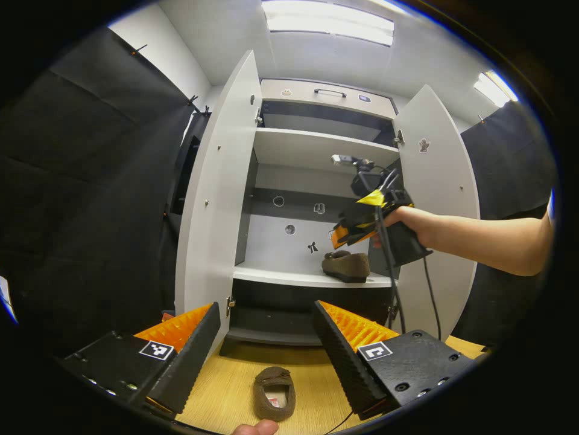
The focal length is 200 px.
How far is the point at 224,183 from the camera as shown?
0.324 m

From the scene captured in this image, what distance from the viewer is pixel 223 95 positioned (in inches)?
10.15

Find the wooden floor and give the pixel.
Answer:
(227,386)

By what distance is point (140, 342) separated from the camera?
0.054 m

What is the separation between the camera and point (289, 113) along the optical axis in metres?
0.665

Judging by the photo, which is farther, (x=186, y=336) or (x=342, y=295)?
(x=342, y=295)

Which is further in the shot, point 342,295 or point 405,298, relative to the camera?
point 342,295

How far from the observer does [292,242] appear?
2.533ft

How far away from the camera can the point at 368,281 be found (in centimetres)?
46.4

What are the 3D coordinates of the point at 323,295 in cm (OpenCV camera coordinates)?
(13.6, 33.6, 67.9)

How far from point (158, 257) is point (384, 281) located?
1.080m

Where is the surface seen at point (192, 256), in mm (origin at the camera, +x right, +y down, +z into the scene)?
(-120, 55, 214)

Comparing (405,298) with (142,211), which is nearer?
(405,298)

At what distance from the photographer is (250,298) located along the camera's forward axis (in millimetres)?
663

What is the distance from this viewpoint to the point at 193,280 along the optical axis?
0.218 metres

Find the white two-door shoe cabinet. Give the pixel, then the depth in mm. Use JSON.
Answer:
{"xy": [311, 151], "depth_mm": 664}

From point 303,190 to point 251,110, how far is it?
1.408 feet

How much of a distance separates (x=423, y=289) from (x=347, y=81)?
2654mm

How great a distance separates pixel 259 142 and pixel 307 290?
641mm
